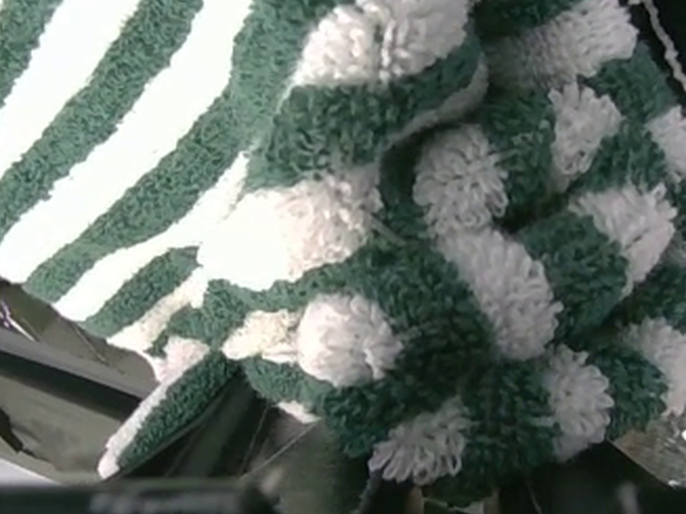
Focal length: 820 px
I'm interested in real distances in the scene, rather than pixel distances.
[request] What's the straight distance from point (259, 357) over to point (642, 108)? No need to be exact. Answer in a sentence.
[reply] Point (259, 357) and point (642, 108) are 2 inches apart.
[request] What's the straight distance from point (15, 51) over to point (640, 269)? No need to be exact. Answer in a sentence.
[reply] Point (15, 51) and point (640, 269) are 4 inches apart.
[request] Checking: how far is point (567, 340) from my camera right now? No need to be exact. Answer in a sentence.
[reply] The camera's distance to point (567, 340) comes out to 3 inches.
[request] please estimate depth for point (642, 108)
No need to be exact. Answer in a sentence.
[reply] In camera coordinates, point (642, 108) has a depth of 3 inches.
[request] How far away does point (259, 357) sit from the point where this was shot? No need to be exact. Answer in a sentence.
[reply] Point (259, 357) appears at a camera distance of 4 inches.
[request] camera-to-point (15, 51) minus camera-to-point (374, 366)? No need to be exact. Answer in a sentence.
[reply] From the viewpoint, point (15, 51) is farther than point (374, 366) by approximately 2 inches.
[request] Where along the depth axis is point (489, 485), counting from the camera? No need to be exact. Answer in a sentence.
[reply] The z-distance from the camera to point (489, 485) is 3 inches.
